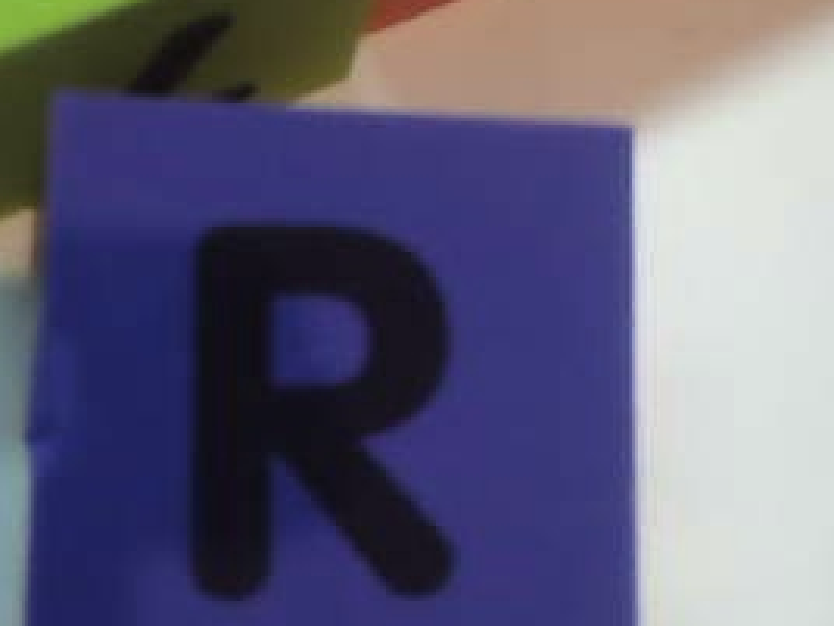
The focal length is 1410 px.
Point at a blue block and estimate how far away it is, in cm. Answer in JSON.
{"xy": [331, 390], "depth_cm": 11.7}
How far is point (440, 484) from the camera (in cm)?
11.7
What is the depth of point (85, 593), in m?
0.113
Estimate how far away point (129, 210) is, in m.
0.118
